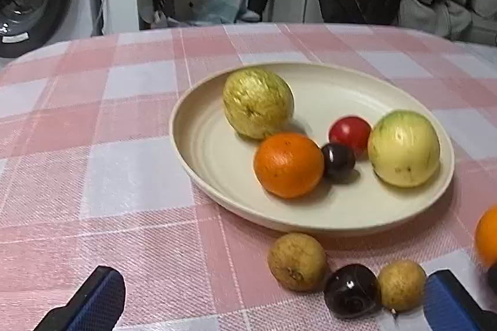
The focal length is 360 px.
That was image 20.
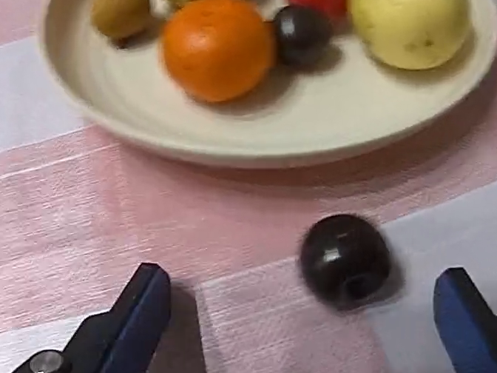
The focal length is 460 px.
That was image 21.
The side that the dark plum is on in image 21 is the right.
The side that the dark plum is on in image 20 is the right.
